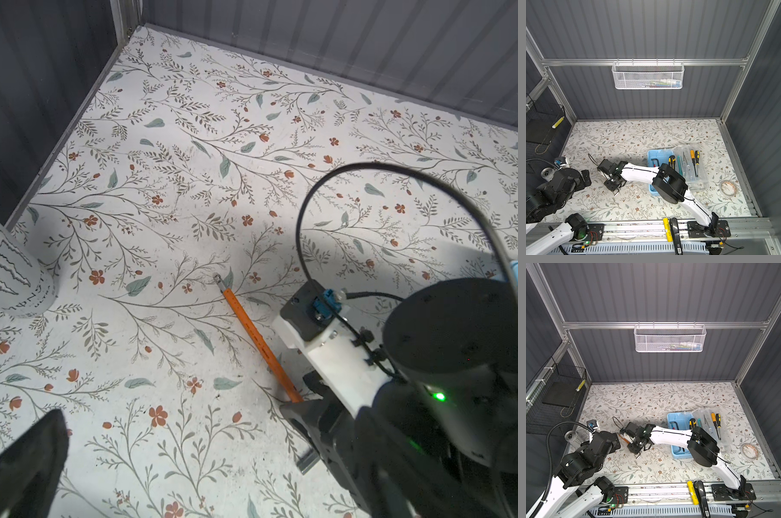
point (267, 168) observed depth (mm): 452
camera-nearest of point (28, 179) and point (516, 59): point (28, 179)
point (9, 410) depth estimate (mm): 252
point (488, 21) vs point (338, 284) closest: point (338, 284)
